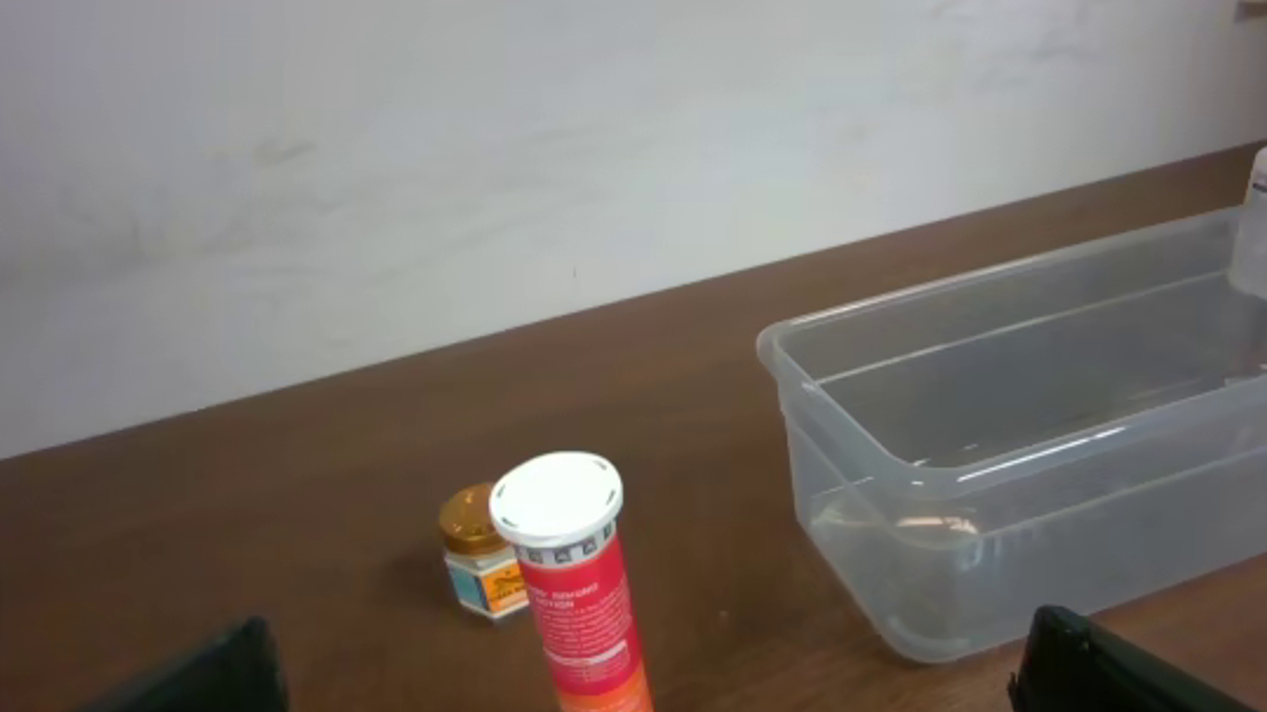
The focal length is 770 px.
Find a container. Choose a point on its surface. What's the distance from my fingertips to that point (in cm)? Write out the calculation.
Where the fingertips would meet: pixel (650, 652), depth ≈ 9.5 cm
Container: pixel (1035, 501), depth ≈ 24.4 cm
Ahead = object depth − fingertip depth = 24.4 − 9.5 = 14.9 cm
Right of the fingertips ≈ 12.2 cm
Down from the fingertips ≈ 0.5 cm
Distance = √(ahead² + right² + down²) = √(14.9² + 12.2² + 0.5²) = 19.3 cm
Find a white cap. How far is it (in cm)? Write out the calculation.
Position in the image: (558, 494)
Opposite edges: (495, 519), (620, 478)
Span in pixels = √((620 − 495)² + (519 − 478)²) = 132 px
Physical span ≈ 3.1 cm
Distance = focal length × physical span / span in pixels = 770 × 3.1 / 132 = 18.1 cm
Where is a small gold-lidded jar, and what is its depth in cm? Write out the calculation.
Position in the image: (480, 555)
Opposite edges: (457, 494), (500, 616)
Span in pixels = √((500 − 457)² + (616 − 494)²) = 129 px
Physical span ≈ 5.8 cm
Distance = focal length × physical span / span in pixels = 770 × 5.8 / 129 = 34.6 cm
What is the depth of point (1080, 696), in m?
0.082
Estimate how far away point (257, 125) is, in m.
0.517
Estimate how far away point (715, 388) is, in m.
0.502
